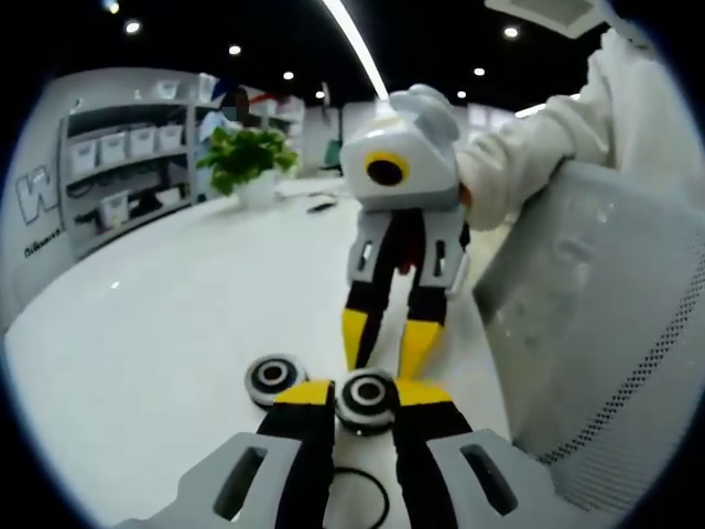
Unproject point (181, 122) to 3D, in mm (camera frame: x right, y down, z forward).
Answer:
(-1870, -1566, 1577)

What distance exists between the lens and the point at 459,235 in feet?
0.471

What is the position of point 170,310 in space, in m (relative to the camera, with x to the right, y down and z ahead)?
(-0.225, 0.048, 0.213)

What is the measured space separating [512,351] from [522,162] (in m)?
0.196

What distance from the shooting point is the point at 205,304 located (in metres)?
0.229

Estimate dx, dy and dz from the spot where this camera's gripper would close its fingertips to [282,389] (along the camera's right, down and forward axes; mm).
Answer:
(-48, 13, 7)

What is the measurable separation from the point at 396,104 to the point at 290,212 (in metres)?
0.560

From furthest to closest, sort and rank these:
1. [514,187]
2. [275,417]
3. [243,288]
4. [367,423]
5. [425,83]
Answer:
[425,83] → [243,288] → [514,187] → [367,423] → [275,417]

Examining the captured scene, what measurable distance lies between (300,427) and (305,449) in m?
0.012

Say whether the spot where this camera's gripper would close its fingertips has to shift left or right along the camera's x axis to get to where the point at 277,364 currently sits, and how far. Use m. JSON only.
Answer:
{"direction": "left", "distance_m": 0.056}

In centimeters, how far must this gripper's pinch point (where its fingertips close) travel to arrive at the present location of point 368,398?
1.6

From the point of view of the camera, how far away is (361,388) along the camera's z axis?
4.97 inches

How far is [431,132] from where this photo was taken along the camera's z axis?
0.123m

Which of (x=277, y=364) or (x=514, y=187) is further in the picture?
(x=514, y=187)

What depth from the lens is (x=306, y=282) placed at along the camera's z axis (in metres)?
0.278

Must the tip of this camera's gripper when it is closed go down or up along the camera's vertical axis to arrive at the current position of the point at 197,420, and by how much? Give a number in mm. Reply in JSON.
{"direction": "down", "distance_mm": 43}

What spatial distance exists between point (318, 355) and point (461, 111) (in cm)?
520.3

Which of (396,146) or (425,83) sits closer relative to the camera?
(396,146)

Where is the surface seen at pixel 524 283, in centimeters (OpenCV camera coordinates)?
(17.5, 1.4, 19.9)

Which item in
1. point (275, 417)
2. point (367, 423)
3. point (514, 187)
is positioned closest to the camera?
point (275, 417)

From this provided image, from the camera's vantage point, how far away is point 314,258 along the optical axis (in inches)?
13.40

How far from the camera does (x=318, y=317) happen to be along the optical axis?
21.7 cm

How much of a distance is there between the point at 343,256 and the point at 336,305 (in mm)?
128

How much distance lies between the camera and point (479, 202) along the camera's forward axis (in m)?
0.206

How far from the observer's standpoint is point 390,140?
0.119 m

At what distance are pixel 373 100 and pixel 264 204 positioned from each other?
454.0 centimetres
